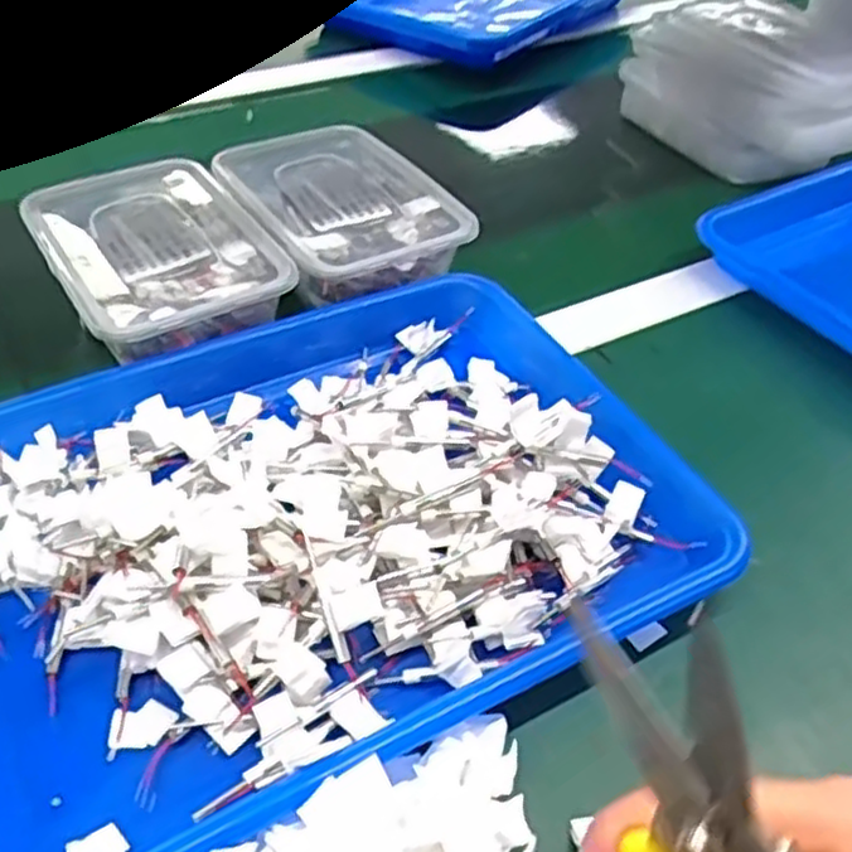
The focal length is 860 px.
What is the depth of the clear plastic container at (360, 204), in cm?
55.8
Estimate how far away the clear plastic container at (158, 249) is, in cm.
51.1
